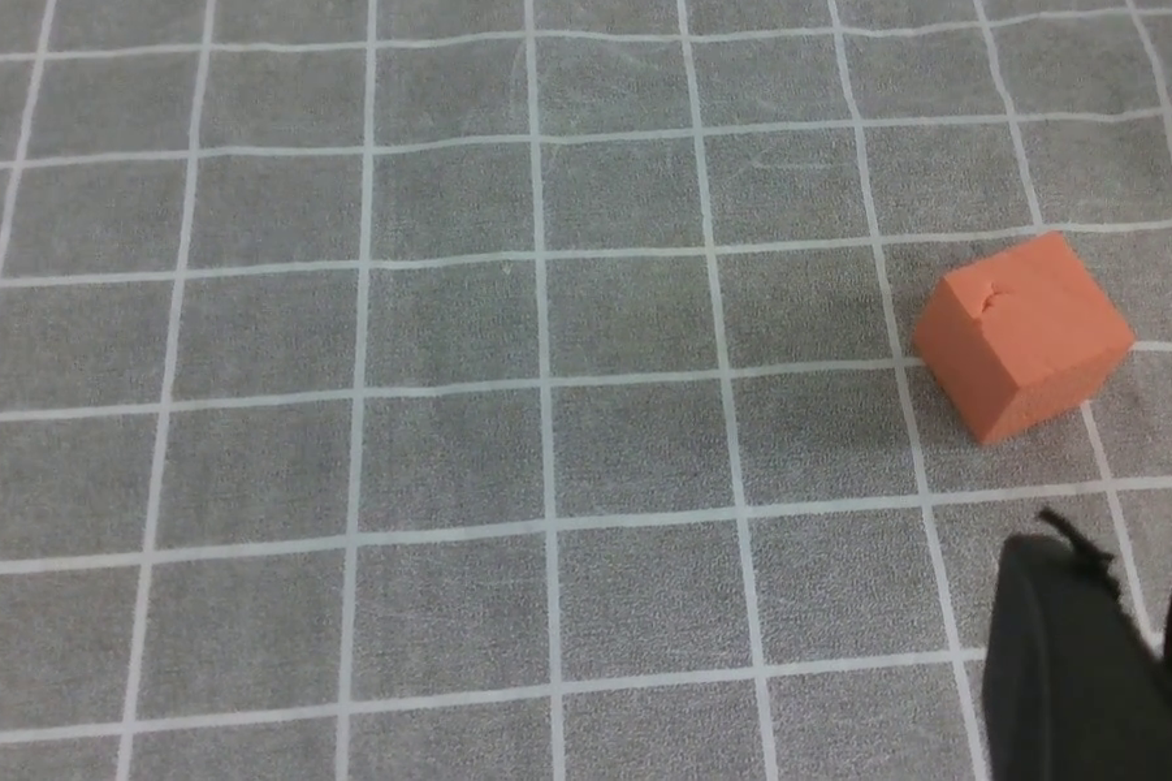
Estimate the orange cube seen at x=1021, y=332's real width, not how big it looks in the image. about 4.6 centimetres
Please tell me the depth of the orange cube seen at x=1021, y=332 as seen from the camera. about 28.6 centimetres
